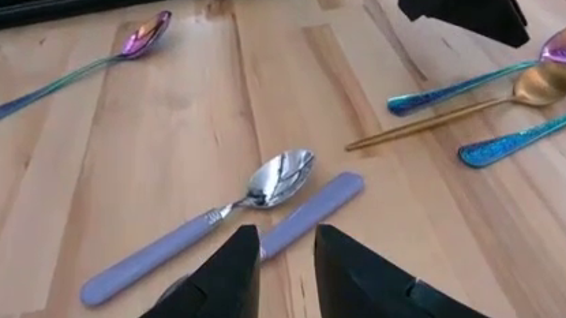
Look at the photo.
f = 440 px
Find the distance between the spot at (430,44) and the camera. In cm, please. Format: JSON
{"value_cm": 41.8}
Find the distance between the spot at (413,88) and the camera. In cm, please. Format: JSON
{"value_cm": 37.3}
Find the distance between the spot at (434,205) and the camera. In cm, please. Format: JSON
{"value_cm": 28.3}
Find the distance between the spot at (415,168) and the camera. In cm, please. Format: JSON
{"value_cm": 30.7}
